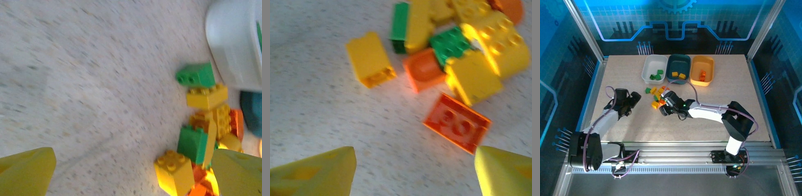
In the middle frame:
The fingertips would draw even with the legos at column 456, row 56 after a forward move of 3.5in.
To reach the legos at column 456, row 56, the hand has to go right.
